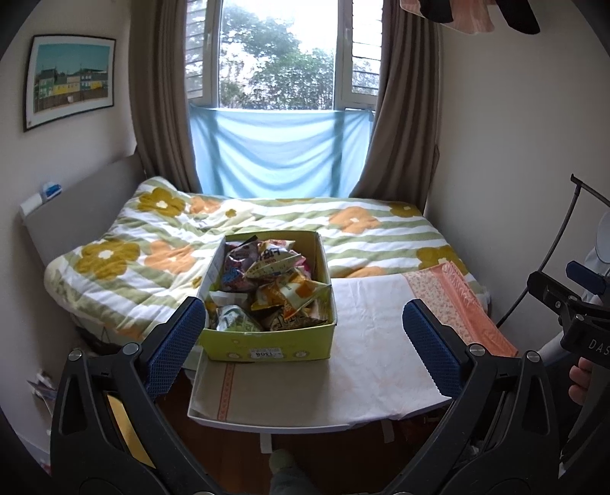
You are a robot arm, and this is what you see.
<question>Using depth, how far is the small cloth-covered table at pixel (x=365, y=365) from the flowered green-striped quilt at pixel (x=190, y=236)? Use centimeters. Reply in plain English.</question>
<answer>About 109.2 cm apart.</answer>
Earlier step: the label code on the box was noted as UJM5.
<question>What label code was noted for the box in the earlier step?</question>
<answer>UJM5</answer>
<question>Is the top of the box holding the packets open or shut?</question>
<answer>open</answer>
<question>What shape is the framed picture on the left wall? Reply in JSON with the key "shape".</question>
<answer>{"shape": "rectangular"}</answer>
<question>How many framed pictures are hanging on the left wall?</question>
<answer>one</answer>
